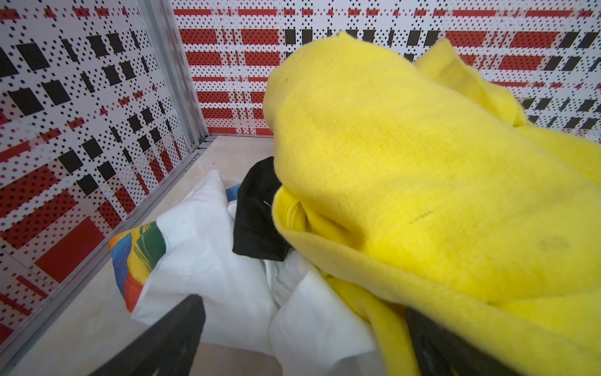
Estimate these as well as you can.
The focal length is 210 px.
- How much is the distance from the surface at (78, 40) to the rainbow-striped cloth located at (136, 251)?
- around 27.2cm
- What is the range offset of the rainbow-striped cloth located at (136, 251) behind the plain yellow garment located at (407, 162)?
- around 8.2cm
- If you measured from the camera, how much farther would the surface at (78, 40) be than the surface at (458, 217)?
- around 18.1cm
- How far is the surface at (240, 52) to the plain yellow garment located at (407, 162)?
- around 41.8cm
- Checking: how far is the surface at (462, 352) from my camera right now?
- around 6.0cm
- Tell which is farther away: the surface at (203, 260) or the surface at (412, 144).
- the surface at (203, 260)
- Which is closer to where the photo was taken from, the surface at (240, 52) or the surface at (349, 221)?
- the surface at (349, 221)
